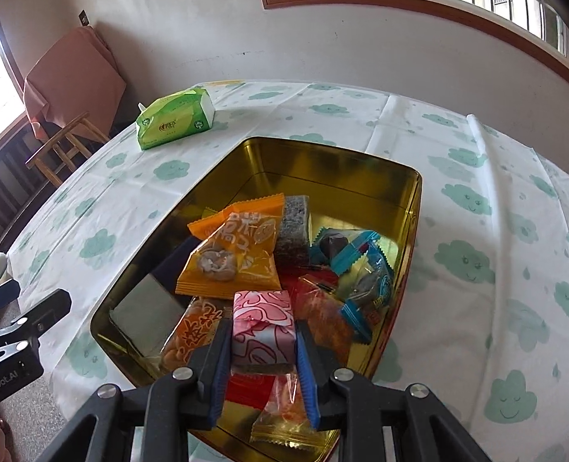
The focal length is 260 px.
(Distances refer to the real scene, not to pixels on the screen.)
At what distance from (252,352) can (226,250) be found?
0.072m

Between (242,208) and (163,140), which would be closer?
(242,208)

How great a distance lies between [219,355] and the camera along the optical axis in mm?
82

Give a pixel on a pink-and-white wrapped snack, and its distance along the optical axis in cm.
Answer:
(263, 324), 10.2 cm

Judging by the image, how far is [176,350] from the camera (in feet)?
0.450

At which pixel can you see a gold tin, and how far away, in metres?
(350,163), 0.224 metres

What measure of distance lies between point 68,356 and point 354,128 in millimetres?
455

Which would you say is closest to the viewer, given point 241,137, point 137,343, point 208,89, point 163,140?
point 137,343

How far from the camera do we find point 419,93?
0.874 m

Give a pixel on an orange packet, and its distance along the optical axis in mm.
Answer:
[238,254], 154 mm

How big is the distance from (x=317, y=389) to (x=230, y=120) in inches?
16.91

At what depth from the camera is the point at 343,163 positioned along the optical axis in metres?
0.228

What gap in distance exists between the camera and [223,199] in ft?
0.814

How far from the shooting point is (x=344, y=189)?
0.823ft

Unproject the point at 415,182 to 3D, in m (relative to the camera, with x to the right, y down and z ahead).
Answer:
(0.111, -0.043, 0.193)

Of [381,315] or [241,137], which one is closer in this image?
[381,315]

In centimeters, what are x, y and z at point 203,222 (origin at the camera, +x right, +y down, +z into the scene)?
(-5.3, -0.6, 16.3)

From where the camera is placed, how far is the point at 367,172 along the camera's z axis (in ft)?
0.722

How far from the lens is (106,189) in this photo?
1.107 ft

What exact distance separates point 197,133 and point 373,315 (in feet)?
1.271
